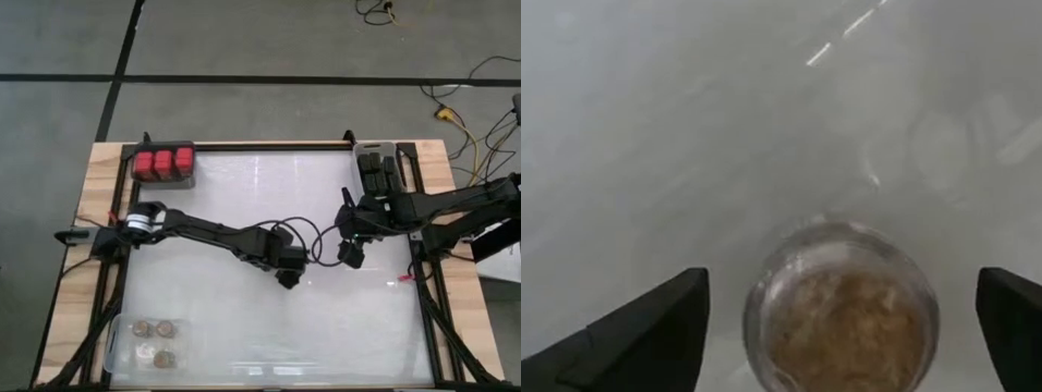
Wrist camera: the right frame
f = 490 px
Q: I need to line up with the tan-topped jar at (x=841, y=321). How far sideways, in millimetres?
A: 2 millimetres to the left
